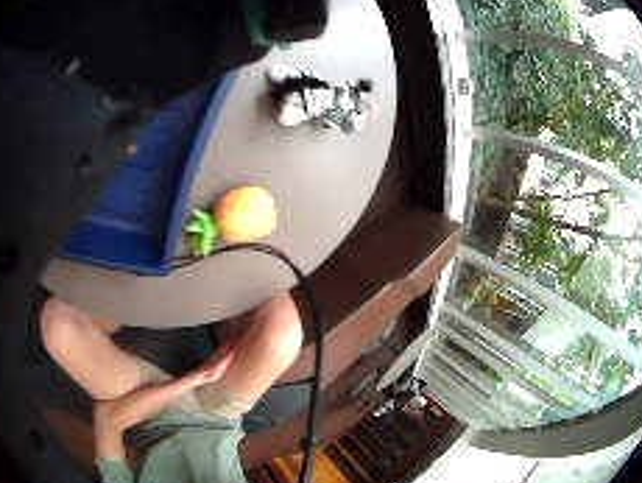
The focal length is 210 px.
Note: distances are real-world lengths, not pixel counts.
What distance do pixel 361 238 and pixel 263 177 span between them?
0.925 m

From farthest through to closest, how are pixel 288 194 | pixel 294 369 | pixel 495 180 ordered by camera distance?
pixel 495 180 → pixel 294 369 → pixel 288 194

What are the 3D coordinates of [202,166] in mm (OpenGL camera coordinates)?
(-192, 118, -298)

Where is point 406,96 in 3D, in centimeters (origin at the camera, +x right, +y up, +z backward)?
(52.0, 87.1, -104.0)

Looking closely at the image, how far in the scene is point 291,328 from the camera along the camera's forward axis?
46.5cm

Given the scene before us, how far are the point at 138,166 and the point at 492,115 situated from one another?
1.661 m

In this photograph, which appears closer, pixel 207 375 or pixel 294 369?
pixel 207 375

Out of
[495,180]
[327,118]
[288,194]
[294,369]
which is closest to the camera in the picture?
[327,118]

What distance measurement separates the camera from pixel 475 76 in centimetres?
84.2

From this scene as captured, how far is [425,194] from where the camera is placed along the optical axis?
136.9 cm

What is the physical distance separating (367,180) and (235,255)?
1.180 ft

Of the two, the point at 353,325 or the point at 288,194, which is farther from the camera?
the point at 353,325

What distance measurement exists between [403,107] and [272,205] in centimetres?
119.3

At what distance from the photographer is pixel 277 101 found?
0.314 metres

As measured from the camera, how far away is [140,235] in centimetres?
26.9

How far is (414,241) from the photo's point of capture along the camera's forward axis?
1104 millimetres

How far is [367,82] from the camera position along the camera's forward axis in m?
0.273

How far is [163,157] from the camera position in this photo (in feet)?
0.827

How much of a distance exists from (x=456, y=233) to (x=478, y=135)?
0.675 meters

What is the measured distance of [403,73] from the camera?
0.959 metres

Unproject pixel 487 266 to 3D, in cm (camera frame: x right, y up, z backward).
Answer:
(149.4, -25.7, -159.1)

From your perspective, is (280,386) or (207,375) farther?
(280,386)

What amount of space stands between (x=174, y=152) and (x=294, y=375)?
2.982ft
